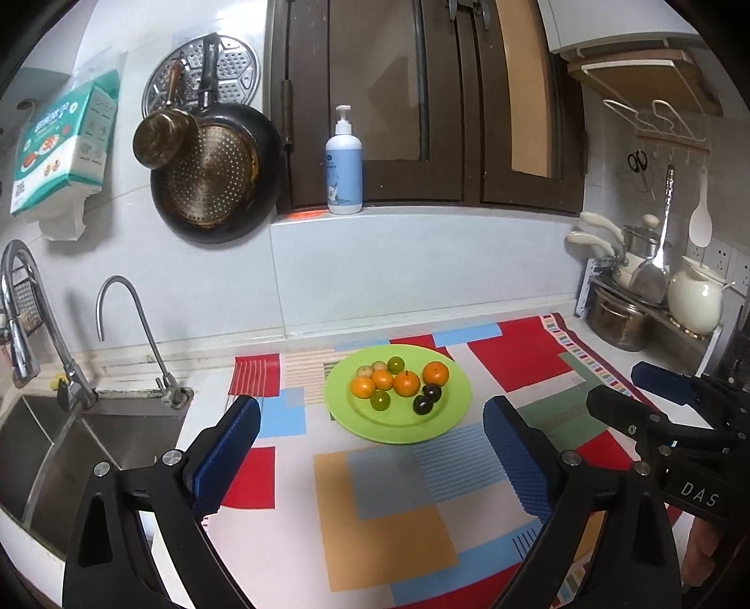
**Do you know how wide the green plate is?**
220 millimeters

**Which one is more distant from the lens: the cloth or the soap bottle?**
The soap bottle

